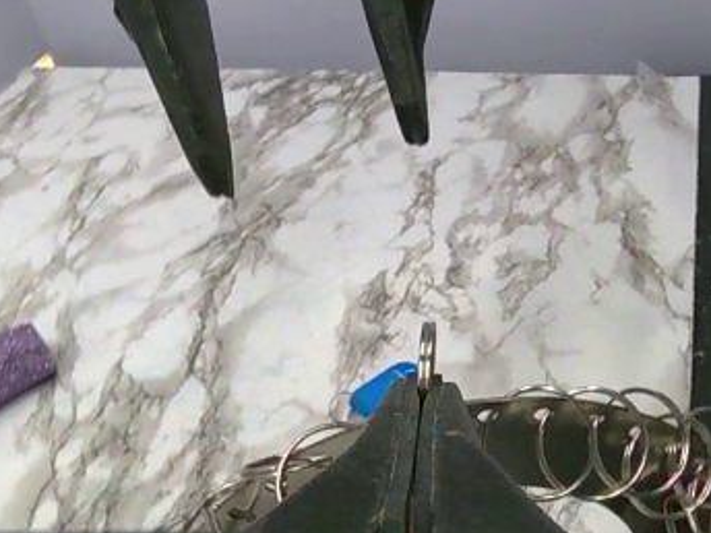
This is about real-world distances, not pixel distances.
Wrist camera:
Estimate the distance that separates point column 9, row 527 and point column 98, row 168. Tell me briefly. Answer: Estimated: 371 millimetres.
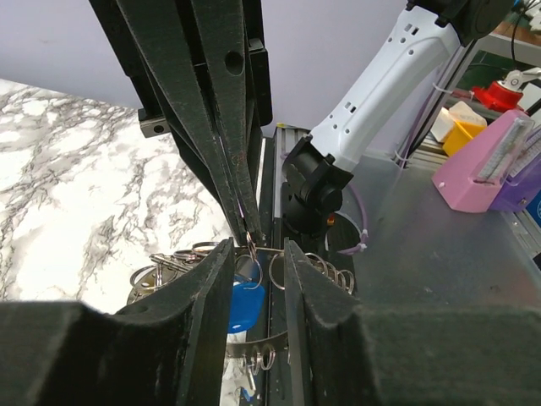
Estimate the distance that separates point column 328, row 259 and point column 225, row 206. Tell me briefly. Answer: Estimated: 378 millimetres.
